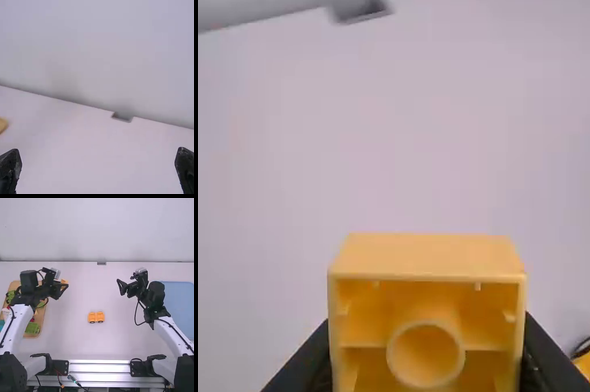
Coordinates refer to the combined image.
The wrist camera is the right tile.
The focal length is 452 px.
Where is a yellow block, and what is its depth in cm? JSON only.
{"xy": [425, 292], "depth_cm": 8.2}
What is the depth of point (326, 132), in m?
0.392
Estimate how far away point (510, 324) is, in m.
0.080
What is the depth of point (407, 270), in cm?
8.0
